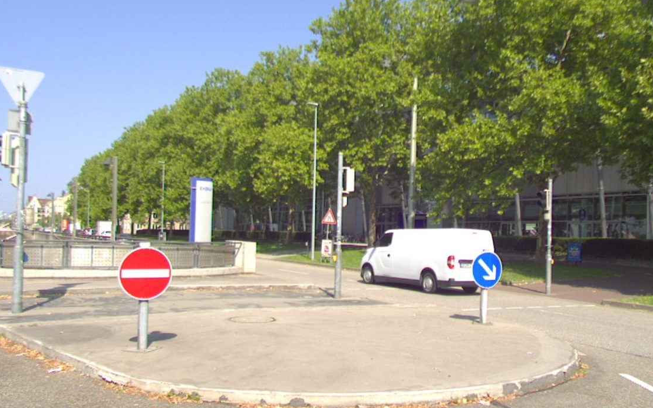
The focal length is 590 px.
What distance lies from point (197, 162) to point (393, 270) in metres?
42.9

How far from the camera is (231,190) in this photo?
56843 millimetres

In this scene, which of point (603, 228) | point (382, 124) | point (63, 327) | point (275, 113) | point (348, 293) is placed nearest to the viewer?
point (63, 327)

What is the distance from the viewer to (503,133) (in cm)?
2288

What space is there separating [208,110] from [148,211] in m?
20.9

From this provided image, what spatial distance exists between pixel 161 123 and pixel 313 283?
57456mm

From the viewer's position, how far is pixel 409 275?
58.0 feet

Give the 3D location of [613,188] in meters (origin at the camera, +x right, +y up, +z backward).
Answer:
(22.90, 1.22, -45.74)

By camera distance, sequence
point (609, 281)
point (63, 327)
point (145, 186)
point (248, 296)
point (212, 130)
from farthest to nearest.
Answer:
point (145, 186) > point (212, 130) > point (609, 281) > point (248, 296) > point (63, 327)

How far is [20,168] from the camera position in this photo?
1095cm

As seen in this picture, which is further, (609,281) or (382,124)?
(382,124)

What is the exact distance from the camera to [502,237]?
16.5 m

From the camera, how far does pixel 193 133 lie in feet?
186

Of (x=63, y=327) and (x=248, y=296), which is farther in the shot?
(x=248, y=296)

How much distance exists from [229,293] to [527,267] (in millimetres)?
16252

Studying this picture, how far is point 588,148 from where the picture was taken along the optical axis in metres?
23.2

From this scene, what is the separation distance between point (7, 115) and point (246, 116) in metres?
35.4

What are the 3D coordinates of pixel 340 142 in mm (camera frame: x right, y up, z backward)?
(872, 3611, -36048)

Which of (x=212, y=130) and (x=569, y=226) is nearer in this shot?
(x=569, y=226)

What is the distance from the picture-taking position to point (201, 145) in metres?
57.0

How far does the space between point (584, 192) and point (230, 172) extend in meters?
29.5

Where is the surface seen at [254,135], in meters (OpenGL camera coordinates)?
(-5.45, 5.07, -45.50)

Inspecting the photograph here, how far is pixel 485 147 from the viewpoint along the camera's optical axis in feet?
81.1
